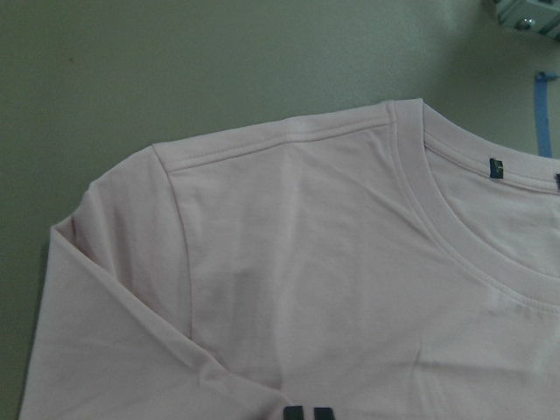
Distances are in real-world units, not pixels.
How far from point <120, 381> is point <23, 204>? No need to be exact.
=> 9 cm
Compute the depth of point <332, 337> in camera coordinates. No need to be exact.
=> 19 cm
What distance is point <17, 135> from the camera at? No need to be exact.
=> 19 cm
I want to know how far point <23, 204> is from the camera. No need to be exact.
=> 18 cm
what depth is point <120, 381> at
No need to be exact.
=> 17 cm
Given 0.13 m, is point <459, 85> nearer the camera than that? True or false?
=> false
